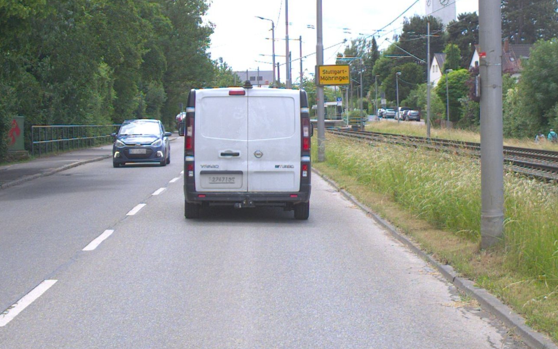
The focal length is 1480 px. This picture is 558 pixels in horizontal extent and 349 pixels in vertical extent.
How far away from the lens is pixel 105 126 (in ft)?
248

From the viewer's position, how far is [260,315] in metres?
11.7

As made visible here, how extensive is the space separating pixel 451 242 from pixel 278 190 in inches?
156

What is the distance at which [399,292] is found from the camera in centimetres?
1327

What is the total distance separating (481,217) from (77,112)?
5135 cm

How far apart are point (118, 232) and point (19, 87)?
34.6 m

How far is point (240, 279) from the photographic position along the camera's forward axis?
1414cm

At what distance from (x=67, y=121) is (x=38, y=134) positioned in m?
11.7

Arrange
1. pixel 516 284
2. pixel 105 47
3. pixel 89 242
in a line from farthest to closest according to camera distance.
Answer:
pixel 105 47 > pixel 89 242 > pixel 516 284

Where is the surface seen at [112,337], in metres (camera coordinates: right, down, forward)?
(-1.16, 1.13, 10.39)

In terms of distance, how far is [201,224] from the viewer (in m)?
21.1

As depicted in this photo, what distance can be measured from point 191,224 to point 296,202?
5.46 ft

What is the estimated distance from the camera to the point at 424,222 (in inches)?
808

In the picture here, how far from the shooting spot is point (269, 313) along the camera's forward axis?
11650 millimetres

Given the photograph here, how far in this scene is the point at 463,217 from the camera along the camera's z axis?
18270 mm

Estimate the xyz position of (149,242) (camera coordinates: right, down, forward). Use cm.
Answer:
(-158, 82, 1803)

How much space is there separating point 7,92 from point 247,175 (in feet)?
108

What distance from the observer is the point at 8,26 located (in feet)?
111

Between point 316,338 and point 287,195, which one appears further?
point 287,195

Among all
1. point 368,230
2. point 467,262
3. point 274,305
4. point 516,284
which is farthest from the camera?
point 368,230

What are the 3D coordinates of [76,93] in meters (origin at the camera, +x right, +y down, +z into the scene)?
(-9.43, -3.74, 68.82)

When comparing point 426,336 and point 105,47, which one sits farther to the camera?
point 105,47

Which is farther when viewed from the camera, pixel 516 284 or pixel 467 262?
pixel 467 262
